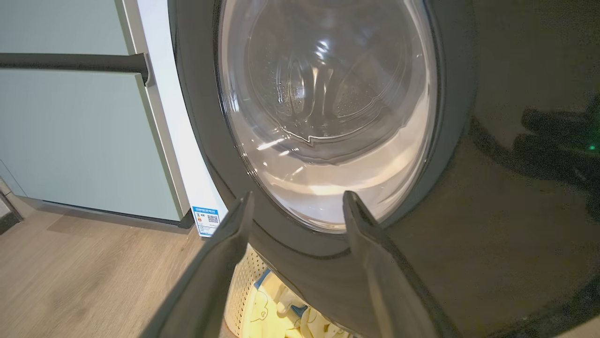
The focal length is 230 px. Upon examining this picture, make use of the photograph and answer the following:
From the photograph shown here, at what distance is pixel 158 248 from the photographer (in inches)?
25.60

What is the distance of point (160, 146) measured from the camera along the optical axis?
48.1 cm

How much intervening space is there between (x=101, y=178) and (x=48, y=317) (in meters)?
0.334

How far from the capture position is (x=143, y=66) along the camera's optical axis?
398 millimetres

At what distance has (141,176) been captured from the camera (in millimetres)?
533

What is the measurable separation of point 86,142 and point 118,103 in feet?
0.509

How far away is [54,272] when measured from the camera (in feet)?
1.881

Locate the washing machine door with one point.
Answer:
(468,234)

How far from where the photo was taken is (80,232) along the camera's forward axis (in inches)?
26.97

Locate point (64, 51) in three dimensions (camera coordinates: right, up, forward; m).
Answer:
(-0.411, 0.199, 0.380)

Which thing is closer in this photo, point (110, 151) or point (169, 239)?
point (110, 151)

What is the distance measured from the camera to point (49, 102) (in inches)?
17.42

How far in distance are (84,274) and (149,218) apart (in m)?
0.205

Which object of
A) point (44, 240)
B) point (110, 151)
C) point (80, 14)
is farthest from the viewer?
point (44, 240)

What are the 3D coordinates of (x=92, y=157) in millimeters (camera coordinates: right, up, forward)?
(-477, 15, 517)

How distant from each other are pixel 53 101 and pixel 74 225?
47.4 cm

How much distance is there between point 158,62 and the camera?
1.232ft

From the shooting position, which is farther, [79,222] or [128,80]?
[79,222]
